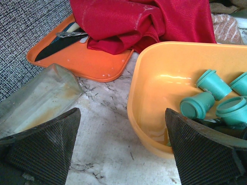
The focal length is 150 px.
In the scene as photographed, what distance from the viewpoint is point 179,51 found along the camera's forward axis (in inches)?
8.97

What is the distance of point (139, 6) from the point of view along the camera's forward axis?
0.235 m

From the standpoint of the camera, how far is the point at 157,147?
0.133 m

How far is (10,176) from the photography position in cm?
6.3

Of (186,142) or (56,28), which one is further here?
(56,28)

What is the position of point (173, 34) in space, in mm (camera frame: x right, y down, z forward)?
(91, -107, 274)

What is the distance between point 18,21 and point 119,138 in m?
0.295

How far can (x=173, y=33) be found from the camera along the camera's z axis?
0.273m

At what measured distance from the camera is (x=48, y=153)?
0.089m

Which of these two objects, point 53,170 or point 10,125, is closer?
point 53,170

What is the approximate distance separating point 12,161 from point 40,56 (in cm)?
31.5

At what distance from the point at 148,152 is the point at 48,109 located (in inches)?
6.67

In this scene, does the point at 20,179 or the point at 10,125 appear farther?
the point at 10,125

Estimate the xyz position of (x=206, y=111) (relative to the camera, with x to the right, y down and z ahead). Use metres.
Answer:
(0.111, 0.025, 0.201)

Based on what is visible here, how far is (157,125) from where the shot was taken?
0.213m

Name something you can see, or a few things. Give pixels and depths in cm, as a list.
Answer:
- black-bladed knife (54,46): 34.1 cm

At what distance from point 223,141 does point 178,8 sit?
258 mm

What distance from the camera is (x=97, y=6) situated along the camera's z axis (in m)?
0.266
